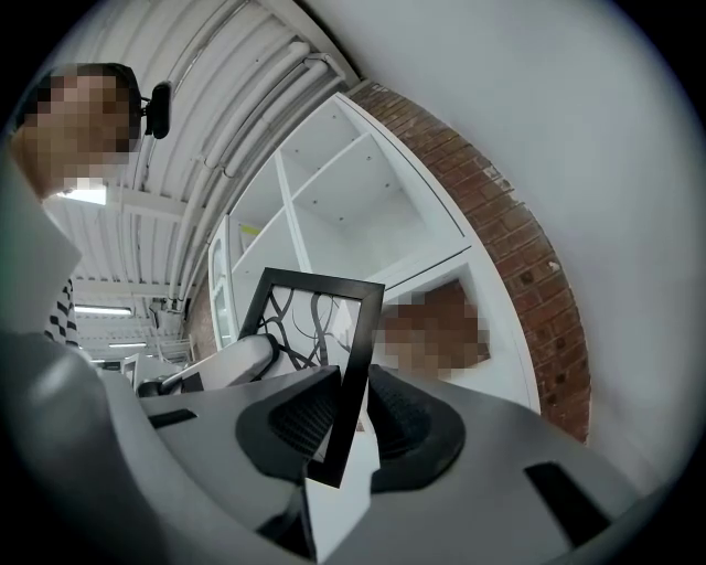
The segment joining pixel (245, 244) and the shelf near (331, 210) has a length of 18.3 inches.
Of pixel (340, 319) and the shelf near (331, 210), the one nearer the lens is pixel (340, 319).
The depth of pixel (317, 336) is 4.5 inches.
